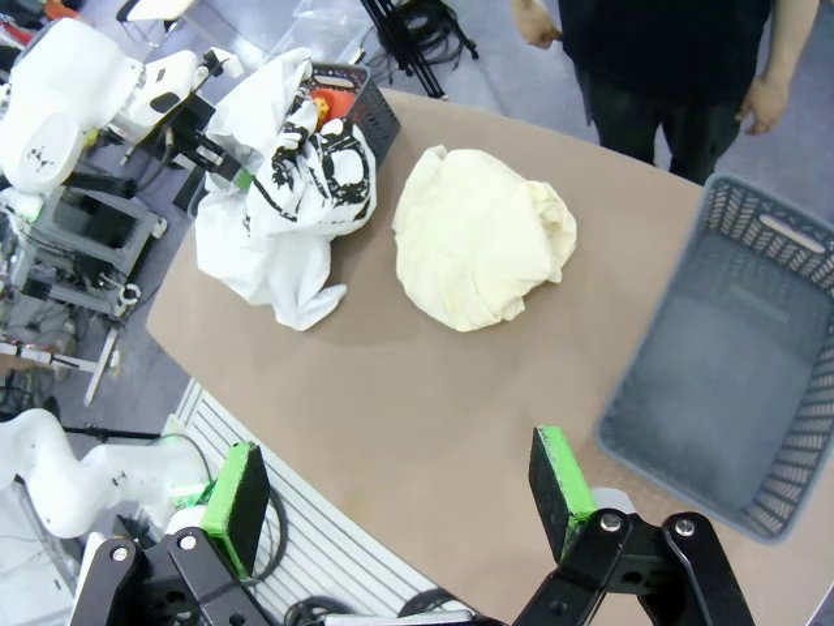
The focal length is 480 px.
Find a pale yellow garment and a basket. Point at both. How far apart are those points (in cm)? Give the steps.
Pale yellow garment: pixel (485, 234), depth: about 54.0 cm
Basket: pixel (719, 411), depth: about 44.9 cm
Difference across the image: about 32.9 cm
Depth difference = 54.0 - 44.9 = 9.1 cm
Straight-line distance = sqrt(difference across the image^2 + depth difference^2) = sqrt(32.9^2 + 9.1^2) = 34.1 cm
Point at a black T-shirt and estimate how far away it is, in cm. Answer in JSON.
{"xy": [675, 51], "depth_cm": 51.4}
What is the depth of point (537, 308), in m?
0.562
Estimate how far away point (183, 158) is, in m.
2.164
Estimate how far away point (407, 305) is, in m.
0.632
